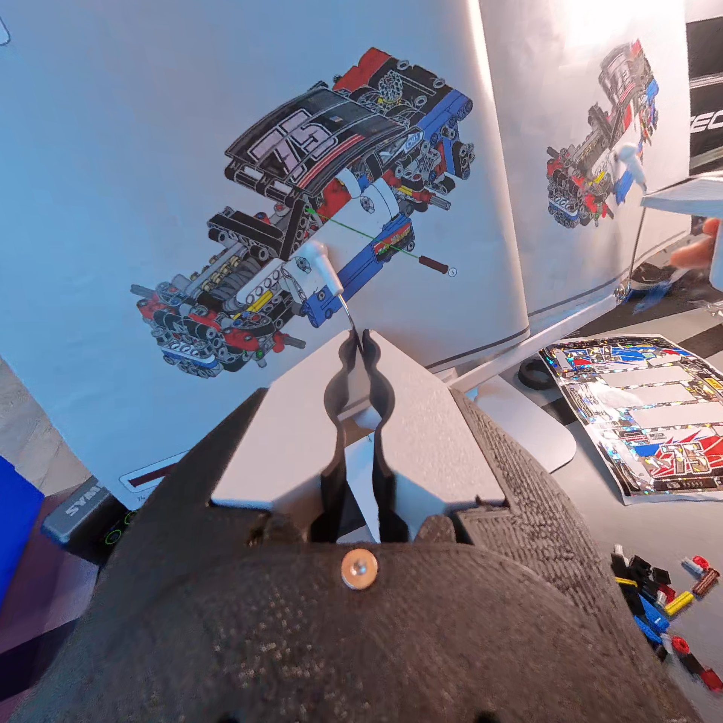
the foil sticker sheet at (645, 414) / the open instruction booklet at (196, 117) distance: 0.42 meters
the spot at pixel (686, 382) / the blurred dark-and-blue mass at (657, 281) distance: 0.14 meters
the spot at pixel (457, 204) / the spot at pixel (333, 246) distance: 0.06 meters
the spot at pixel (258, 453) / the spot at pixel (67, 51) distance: 0.15 meters
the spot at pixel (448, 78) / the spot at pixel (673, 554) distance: 0.35 meters
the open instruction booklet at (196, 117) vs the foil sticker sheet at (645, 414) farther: the foil sticker sheet
